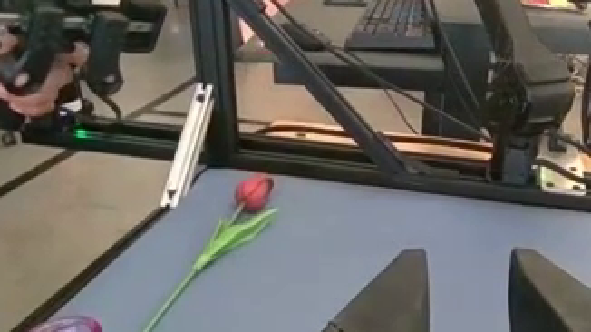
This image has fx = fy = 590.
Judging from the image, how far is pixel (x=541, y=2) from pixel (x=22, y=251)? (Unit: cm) 196.1
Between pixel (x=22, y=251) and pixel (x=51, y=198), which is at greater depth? pixel (x=51, y=198)
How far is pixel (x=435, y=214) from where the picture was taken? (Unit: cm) 64.7
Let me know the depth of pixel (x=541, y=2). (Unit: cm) 99.1
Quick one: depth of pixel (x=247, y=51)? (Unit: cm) 81.1
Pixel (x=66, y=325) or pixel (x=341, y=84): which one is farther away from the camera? pixel (x=341, y=84)
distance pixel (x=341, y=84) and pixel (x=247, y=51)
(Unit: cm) 27.1
